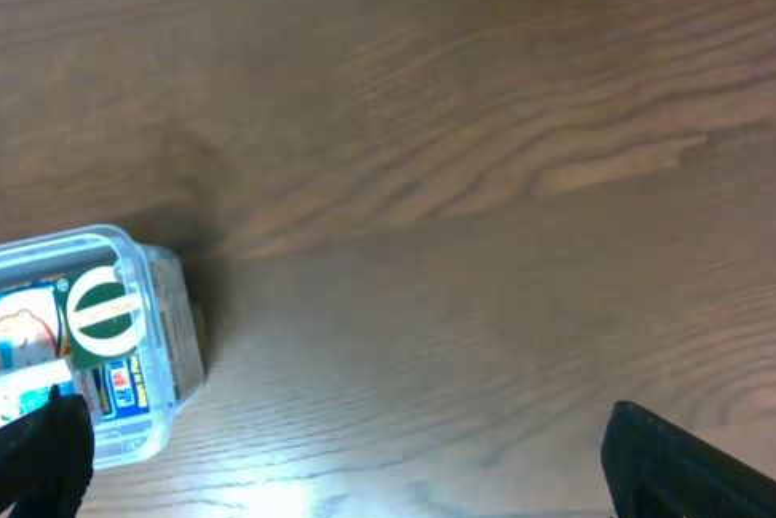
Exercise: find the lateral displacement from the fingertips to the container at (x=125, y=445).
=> Left 14.0 centimeters.
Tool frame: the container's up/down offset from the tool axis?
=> Down 17.4 centimeters.
